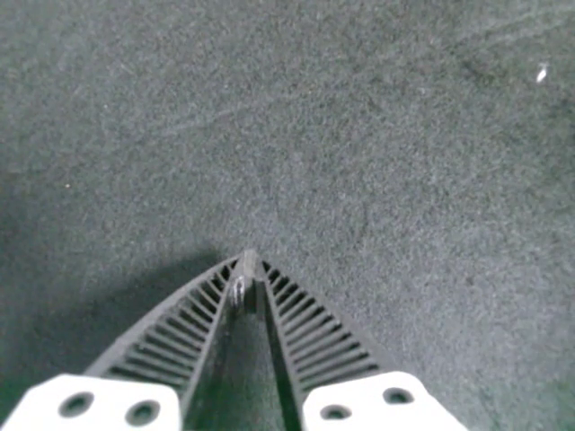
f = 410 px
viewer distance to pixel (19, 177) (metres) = 0.149
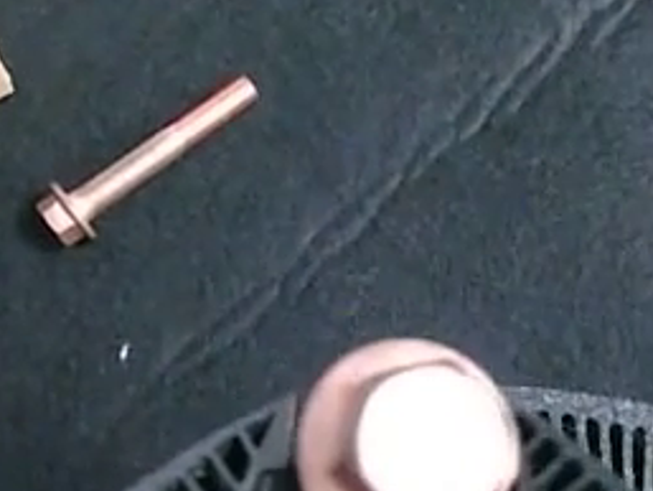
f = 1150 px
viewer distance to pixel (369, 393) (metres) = 0.112
